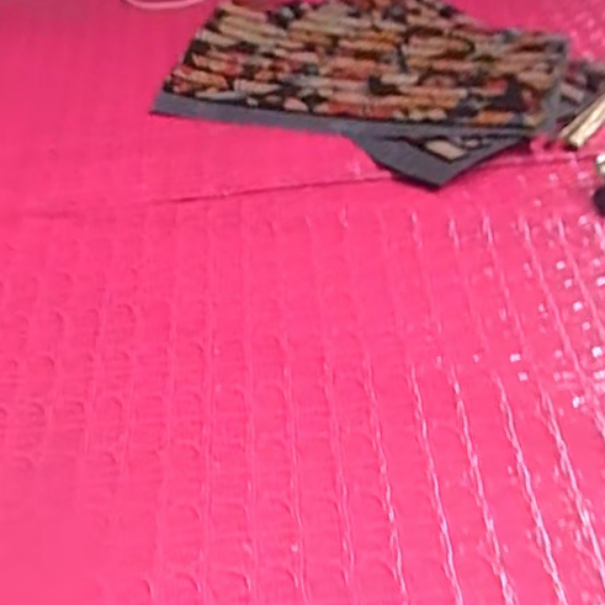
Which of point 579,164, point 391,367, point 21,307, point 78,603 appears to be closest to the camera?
point 78,603

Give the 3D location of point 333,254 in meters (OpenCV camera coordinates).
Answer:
(0.014, -0.022, 0.364)

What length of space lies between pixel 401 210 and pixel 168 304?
122mm

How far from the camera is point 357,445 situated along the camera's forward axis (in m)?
0.293

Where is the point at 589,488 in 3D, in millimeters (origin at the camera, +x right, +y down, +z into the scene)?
(101, 66, 278)

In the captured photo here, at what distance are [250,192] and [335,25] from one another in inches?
6.41

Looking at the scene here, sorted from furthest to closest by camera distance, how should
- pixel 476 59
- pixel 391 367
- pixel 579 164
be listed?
1. pixel 476 59
2. pixel 579 164
3. pixel 391 367

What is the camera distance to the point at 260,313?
1.117 feet

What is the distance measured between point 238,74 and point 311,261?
16.9 cm

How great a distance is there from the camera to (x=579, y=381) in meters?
0.308

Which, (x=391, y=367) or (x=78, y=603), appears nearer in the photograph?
(x=78, y=603)

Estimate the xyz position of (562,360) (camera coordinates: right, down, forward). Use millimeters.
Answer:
(103, 23, 317)

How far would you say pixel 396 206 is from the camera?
388mm

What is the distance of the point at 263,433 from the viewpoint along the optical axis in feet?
0.981

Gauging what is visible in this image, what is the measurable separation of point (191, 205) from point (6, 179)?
11.4 centimetres

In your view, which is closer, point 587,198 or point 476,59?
point 587,198

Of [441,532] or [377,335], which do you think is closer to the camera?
[441,532]

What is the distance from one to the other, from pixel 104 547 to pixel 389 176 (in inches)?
9.09

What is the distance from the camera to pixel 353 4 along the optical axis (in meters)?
0.515

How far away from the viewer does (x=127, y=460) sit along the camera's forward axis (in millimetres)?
293

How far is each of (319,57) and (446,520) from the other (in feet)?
1.003

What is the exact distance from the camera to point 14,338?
13.56 inches

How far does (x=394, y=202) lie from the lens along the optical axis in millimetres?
391
